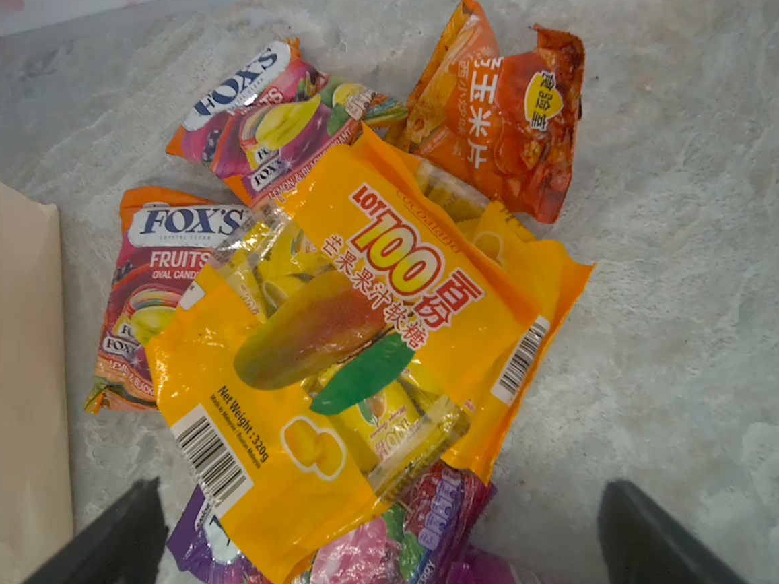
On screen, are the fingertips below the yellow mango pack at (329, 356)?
Yes.

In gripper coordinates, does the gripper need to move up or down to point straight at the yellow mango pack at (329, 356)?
You'd move down.

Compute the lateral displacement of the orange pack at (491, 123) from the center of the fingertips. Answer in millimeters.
Around 71 millimeters right.

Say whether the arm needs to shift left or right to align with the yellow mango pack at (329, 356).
The answer is left.

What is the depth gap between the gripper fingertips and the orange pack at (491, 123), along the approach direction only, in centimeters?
21.3 centimeters in the pointing direction.

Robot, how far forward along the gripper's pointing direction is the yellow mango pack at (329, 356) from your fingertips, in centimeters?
About 11.3 centimeters, forward only.

